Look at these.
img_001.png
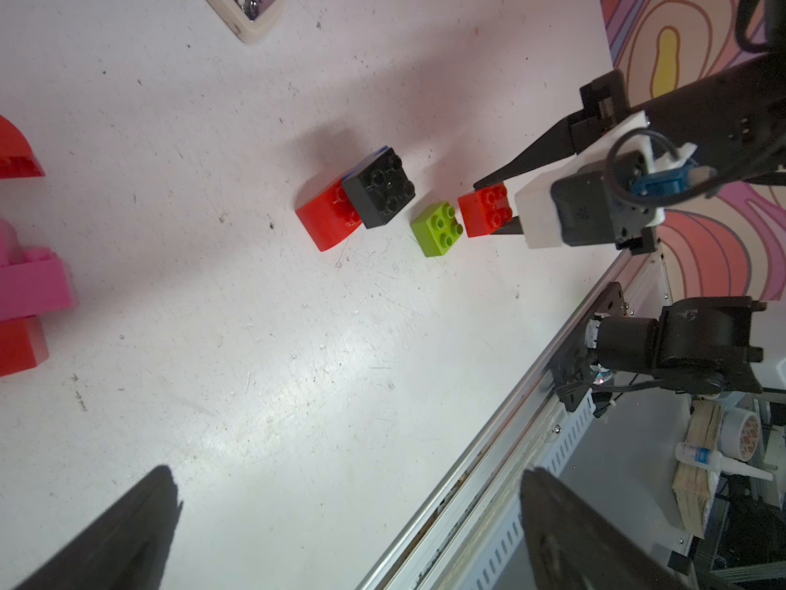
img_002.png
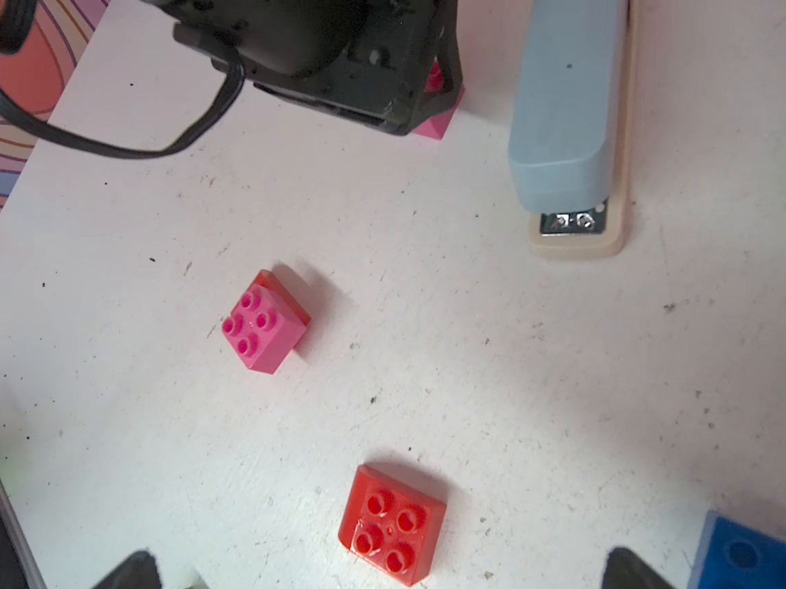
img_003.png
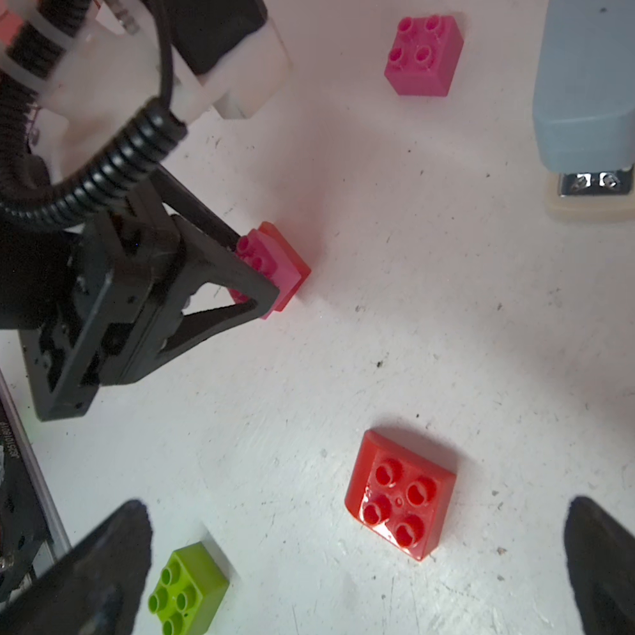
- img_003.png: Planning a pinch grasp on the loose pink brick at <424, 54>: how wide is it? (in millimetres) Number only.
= 36
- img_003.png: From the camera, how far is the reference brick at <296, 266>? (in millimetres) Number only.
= 245
